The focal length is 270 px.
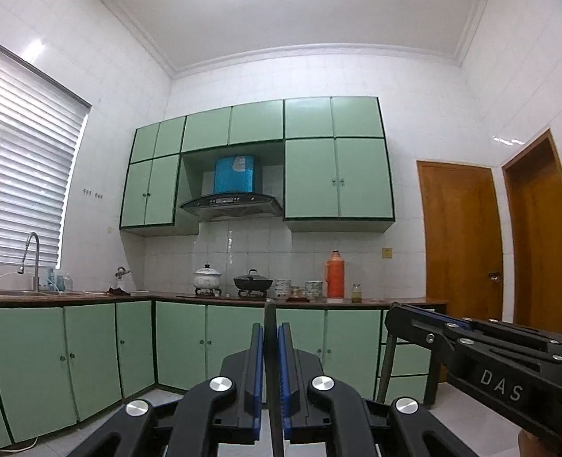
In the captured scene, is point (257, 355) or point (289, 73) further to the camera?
point (289, 73)

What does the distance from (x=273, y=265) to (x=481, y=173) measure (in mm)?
2250

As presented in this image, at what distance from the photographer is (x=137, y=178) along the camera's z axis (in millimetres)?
2259

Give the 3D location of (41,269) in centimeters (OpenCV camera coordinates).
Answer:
(-164.8, 22.0, 130.9)

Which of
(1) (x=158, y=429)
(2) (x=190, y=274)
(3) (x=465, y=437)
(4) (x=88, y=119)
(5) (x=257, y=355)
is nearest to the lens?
(1) (x=158, y=429)

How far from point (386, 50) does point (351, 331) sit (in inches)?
119.65

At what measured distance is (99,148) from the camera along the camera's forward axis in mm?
1939

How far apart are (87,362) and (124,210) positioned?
148.7 cm

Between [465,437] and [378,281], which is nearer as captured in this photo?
[465,437]

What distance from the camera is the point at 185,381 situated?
172.2 cm

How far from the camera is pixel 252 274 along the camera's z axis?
2.029m

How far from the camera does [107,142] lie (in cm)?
203.9

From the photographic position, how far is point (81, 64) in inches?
61.48

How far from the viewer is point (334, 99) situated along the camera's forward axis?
2022 millimetres

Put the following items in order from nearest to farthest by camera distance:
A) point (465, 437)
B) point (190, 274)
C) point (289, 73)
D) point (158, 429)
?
point (158, 429) → point (465, 437) → point (190, 274) → point (289, 73)

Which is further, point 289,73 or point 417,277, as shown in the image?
point 289,73

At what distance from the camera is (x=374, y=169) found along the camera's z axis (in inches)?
73.03

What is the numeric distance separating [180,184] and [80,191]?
2.897 feet

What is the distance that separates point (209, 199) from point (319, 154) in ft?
2.921

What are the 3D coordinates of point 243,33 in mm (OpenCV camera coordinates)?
(-392, -2279, 2533)

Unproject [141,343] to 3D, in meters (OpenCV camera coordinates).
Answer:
(-1.033, 0.827, 1.683)

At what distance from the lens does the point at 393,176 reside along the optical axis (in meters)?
2.269

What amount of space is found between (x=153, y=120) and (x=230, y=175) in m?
1.413
